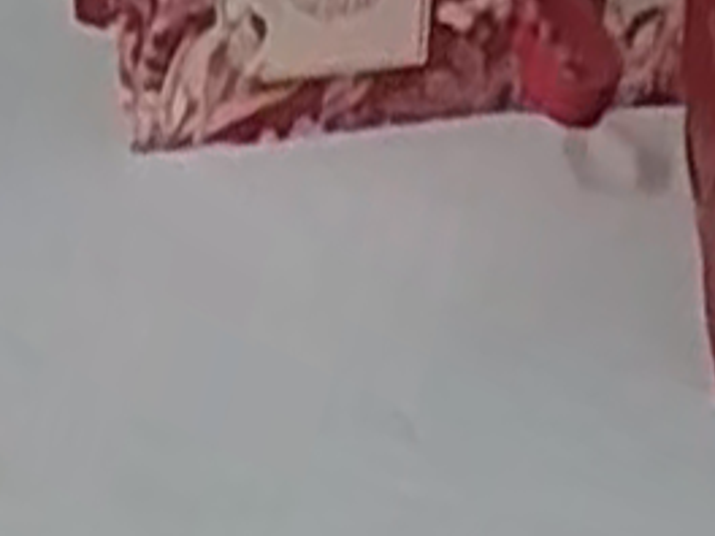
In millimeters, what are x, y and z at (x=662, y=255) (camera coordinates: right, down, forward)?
(74, -3, 506)

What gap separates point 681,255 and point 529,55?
87 mm

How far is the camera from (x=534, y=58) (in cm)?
56.4

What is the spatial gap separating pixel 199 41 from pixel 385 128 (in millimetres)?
60

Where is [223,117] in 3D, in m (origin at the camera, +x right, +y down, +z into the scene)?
(-0.036, -0.040, 0.565)

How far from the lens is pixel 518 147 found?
0.55m

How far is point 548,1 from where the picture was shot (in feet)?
1.83

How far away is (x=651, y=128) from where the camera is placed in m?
0.56

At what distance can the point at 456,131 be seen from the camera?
56.1cm

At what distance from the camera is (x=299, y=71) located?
1.833ft

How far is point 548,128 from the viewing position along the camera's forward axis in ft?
1.76

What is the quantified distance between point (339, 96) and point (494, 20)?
46 millimetres

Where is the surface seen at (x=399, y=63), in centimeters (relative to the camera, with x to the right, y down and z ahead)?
(1.1, -5.4, 55.6)

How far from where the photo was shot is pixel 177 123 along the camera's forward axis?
561 millimetres

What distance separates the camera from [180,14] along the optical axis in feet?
1.77

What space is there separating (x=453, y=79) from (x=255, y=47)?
0.06 meters

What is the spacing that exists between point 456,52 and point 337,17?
37 millimetres
